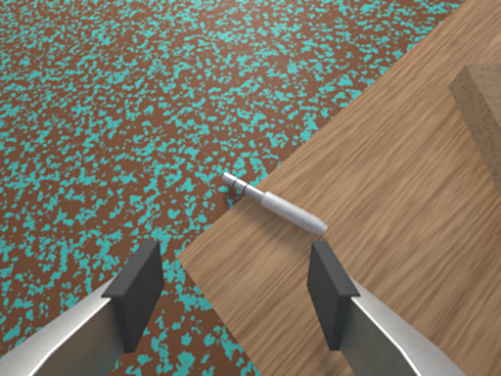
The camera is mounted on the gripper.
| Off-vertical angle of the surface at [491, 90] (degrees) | 90 |
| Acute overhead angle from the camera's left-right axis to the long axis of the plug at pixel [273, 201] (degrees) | 32 |
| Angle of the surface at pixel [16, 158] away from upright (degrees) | 90 |
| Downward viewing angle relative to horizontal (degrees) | 65 |
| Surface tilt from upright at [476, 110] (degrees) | 0 |
